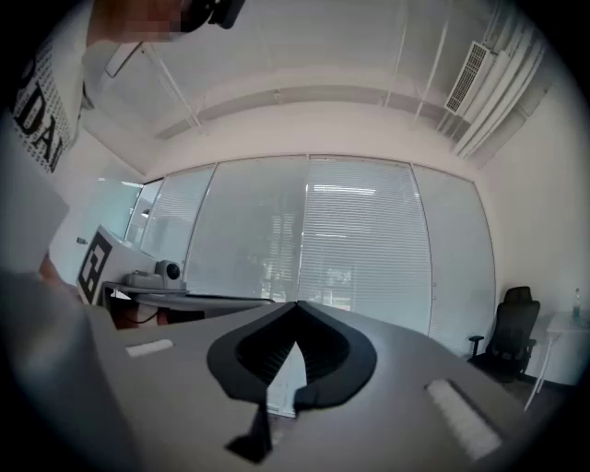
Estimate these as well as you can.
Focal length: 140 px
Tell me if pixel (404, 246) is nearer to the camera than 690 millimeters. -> No.
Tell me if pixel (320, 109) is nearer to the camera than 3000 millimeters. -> Yes.
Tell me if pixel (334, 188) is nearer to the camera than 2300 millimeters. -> Yes.
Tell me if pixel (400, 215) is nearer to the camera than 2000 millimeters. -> Yes.
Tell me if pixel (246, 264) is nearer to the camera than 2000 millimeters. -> Yes.
